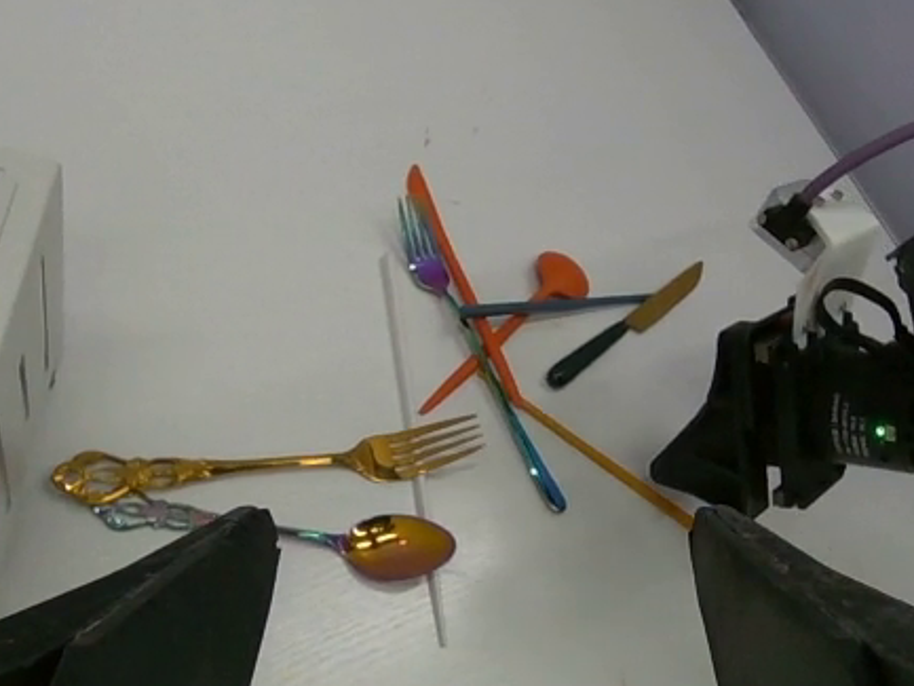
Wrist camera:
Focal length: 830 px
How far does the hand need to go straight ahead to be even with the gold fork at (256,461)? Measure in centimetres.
Approximately 15.7 cm
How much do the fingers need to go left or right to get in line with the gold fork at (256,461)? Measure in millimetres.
119 mm left
